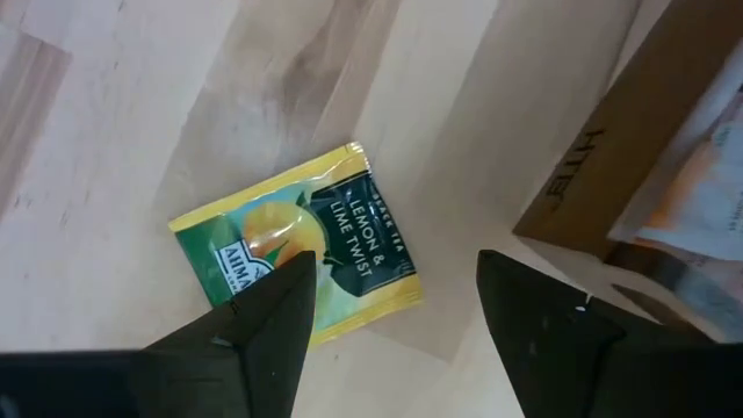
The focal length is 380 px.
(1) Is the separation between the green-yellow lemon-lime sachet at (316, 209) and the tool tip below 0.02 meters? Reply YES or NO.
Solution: NO.
